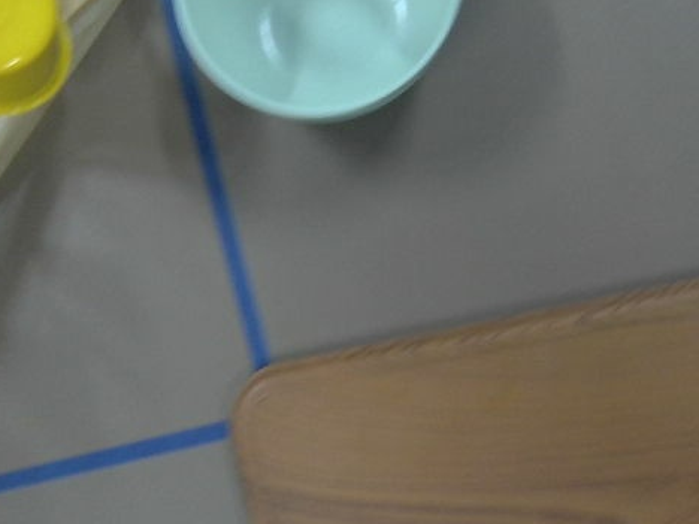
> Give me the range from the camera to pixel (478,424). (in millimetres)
340 mm.
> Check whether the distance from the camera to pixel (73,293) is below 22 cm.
No.
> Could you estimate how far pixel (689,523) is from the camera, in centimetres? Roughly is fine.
32 cm.
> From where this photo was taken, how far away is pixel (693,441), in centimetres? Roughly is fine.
32 cm.
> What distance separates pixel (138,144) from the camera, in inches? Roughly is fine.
16 in.
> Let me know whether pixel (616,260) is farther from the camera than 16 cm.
Yes.
